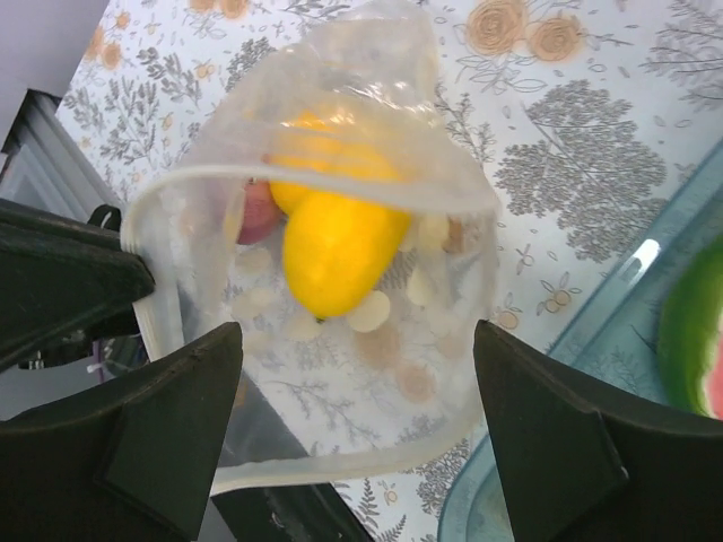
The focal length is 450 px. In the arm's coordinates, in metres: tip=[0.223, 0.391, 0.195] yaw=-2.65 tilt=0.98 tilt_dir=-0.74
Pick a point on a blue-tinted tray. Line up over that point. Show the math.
Blue-tinted tray: at (608, 341)
Spot straight below the gripper: (474, 310)
Offset right in the image ~ 0.081 m
Offset up in the image ~ -0.017 m
Image right, in the arm's axes = (cos(yaw), sin(yaw)) = (cos(-2.65), sin(-2.65)) = (-0.882, -0.472)
Image up, in the arm's axes = (-sin(yaw), cos(yaw)) = (0.472, -0.882)
Move = offset right * image right + offset up * image up = 0.081 * (-0.882, -0.472) + (-0.017) * (0.472, -0.882) = (-0.079, -0.023) m
Target = tip + move = (0.223, 0.391) + (-0.079, -0.023) = (0.144, 0.368) m
Length of the move = sqrt((-0.079)**2 + (-0.023)**2) = 0.082 m
Lined up to begin with (within 0.02 m)? 0.082 >= 0.02, so no
